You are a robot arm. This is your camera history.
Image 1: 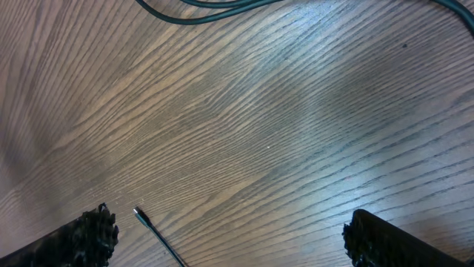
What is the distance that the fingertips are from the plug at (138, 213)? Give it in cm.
28 centimeters
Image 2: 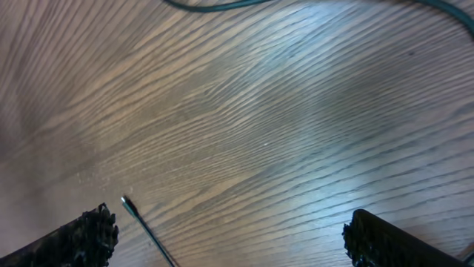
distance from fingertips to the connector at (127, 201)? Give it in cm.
28 centimeters
